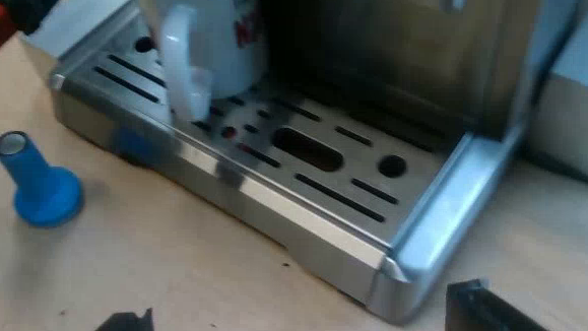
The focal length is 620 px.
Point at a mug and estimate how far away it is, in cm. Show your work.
Pixel: (206, 26)
Edge pixels: (152, 37), (261, 21)
Size in the image = sqrt((261 - 152)^2 + (37 - 21)^2) = 110 px
Actual size ≈ 7.3 cm
Distance from the camera = focal length * actual size / size in the image = 620 * 7.3 / 110 = 41.1 cm
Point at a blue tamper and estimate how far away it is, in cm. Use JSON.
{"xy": [39, 184], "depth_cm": 44.2}
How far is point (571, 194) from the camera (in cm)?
44.3
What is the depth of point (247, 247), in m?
0.440
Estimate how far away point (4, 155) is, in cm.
41.6
